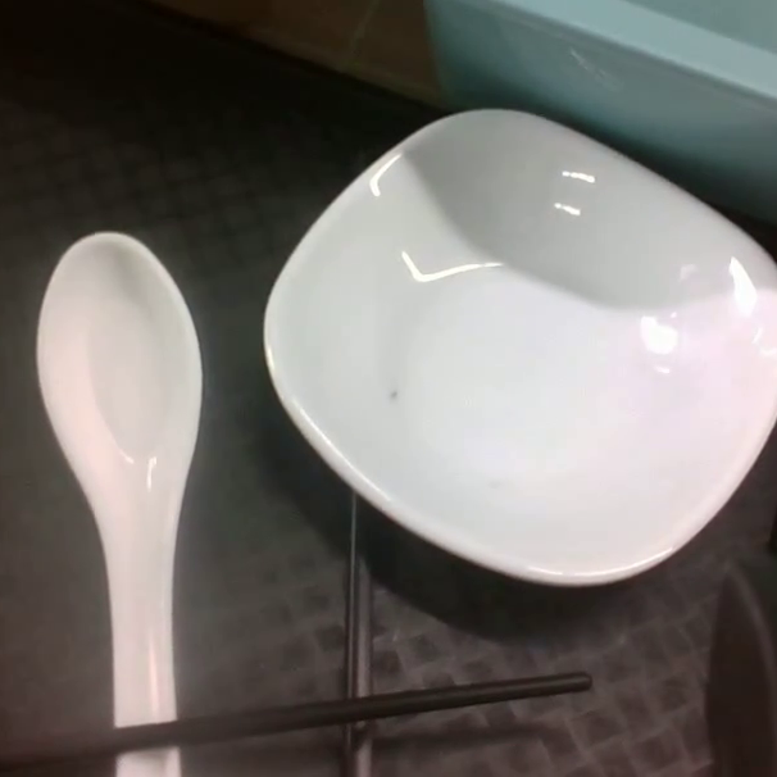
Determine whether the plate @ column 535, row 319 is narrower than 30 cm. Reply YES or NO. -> YES.
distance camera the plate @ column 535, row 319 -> Approx. 340 mm.
